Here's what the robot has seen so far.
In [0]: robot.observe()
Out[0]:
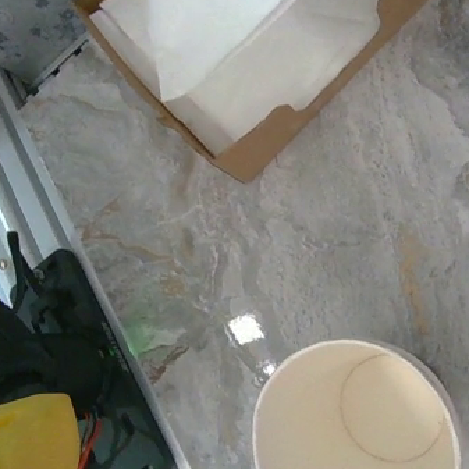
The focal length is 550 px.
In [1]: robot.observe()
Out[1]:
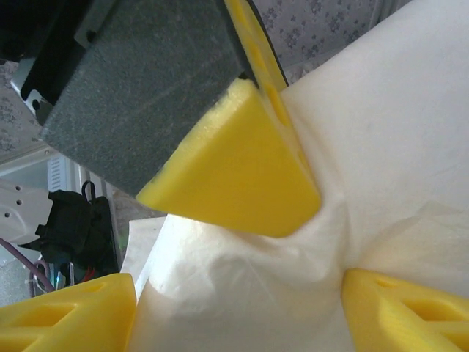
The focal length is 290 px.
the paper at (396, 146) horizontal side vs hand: Right.
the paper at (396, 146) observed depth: 8 cm.
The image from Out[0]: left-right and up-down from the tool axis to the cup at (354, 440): 5 cm to the right, 19 cm down.
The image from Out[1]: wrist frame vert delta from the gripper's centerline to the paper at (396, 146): 5 cm up.
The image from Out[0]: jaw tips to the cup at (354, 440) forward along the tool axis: 16 cm.
